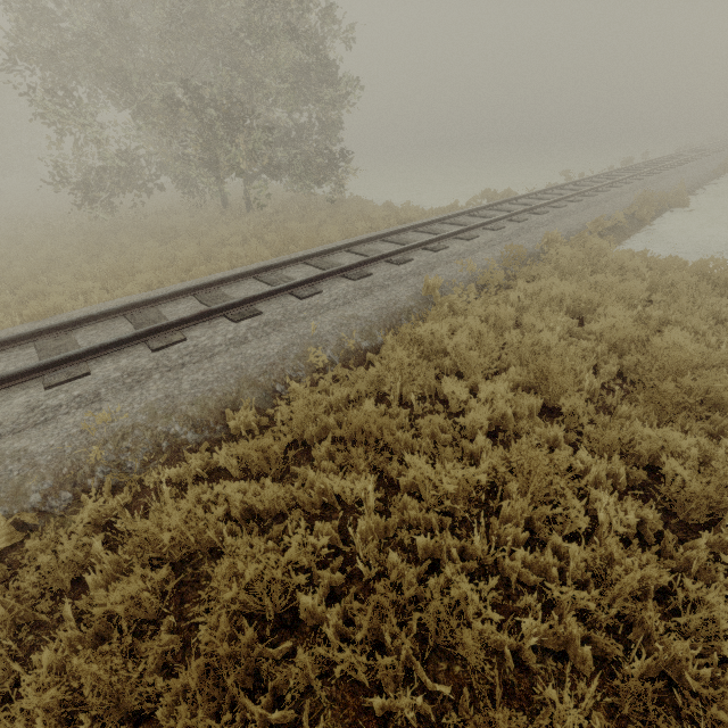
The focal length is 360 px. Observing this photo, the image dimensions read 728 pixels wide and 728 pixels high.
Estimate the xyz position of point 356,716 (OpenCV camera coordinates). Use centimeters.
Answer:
(-5, 246, 254)

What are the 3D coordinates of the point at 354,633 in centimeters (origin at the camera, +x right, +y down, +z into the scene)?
(-8, 211, 285)

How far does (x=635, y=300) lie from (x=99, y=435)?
8893 mm

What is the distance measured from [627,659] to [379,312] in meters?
5.61

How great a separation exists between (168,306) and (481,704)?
7683 mm

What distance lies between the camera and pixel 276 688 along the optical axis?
261 centimetres

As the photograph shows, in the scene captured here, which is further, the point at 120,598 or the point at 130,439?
the point at 130,439

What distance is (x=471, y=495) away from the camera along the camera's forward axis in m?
3.48

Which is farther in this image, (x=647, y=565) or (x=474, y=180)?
(x=474, y=180)

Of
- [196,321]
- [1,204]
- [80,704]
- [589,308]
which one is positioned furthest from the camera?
[1,204]

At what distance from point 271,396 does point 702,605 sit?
4.87m

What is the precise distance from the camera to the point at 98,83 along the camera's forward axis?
14.2 meters

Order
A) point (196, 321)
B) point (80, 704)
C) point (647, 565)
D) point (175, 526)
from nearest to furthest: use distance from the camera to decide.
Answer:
point (80, 704) < point (647, 565) < point (175, 526) < point (196, 321)

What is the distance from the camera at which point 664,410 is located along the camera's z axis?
4586mm

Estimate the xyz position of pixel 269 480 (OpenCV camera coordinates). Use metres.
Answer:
(-1.01, 1.24, 3.88)

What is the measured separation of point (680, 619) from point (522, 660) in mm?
1171

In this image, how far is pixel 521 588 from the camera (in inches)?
123

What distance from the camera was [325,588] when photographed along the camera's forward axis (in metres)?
3.17

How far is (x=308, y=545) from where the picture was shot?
3436 millimetres

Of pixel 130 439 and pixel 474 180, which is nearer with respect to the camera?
pixel 130 439

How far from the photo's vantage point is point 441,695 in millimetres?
2559

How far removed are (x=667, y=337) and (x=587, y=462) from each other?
10.2 feet

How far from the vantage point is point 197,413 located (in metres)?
4.86
